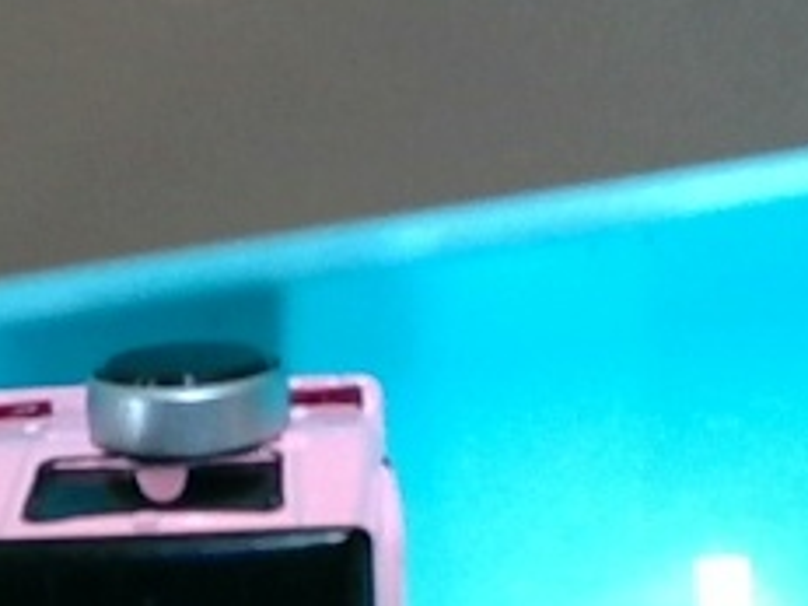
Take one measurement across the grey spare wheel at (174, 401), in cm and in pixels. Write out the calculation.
True size ≈ 2.1 cm
Edges: (89, 401), (288, 401)
Apparent size = 288 − 89 = 199 px
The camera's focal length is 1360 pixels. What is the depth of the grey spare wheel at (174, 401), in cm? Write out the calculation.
Depth = focal length × true size ÷ apparent size = 1360 × 2.1 ÷ 199 = 14.4 cm
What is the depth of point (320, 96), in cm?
24.6
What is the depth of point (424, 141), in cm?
24.5
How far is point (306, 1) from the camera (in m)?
0.244
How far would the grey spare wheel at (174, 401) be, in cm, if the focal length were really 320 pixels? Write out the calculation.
Depth = focal length × true size ÷ apparent size = 320 × 2.1 ÷ 199 = 3.4 cm
